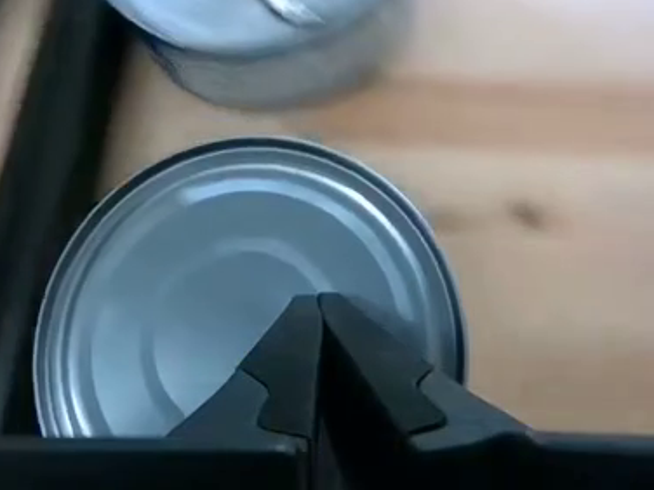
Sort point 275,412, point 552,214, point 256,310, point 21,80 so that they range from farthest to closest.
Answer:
point 21,80 → point 552,214 → point 256,310 → point 275,412

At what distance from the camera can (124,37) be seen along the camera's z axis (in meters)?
0.157

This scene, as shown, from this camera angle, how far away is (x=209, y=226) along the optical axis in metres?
0.115

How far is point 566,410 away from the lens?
0.408 feet

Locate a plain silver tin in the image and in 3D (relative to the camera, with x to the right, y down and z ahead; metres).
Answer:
(199,292), at (-0.026, 0.010, 0.113)

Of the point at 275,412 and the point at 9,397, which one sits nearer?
the point at 275,412

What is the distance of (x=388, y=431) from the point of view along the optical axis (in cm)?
6.4

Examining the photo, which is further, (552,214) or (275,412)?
(552,214)

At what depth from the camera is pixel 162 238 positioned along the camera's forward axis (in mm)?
114

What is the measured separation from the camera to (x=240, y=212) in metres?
0.115

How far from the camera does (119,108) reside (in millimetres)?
154

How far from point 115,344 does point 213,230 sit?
0.031m

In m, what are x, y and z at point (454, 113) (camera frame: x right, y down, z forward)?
(0.031, -0.033, 0.143)

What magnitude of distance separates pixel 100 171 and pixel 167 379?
0.218ft

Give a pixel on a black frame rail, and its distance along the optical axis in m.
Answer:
[33, 171], 0.134 m

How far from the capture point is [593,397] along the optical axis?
12.5 centimetres

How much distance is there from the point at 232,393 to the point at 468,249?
0.083 m

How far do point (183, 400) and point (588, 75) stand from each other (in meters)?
0.121

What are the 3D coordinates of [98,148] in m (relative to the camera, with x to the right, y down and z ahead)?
(-0.062, -0.026, 0.146)
